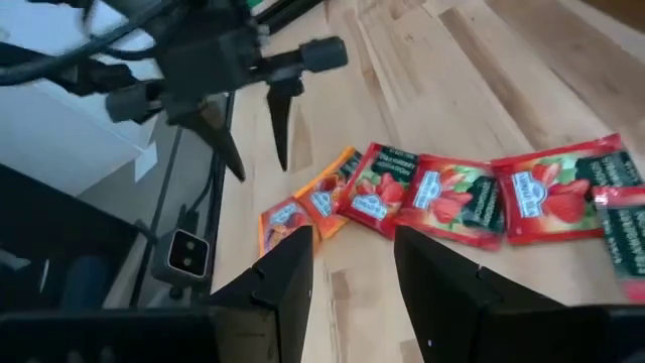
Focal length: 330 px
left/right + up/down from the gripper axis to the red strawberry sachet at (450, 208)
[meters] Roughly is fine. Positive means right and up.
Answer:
[0.08, -0.05]
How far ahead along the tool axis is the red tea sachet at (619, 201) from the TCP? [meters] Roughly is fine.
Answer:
0.08
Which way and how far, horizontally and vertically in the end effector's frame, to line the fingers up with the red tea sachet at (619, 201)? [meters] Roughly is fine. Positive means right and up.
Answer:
[0.16, -0.02]
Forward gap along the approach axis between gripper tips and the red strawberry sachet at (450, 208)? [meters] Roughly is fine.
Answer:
0.12
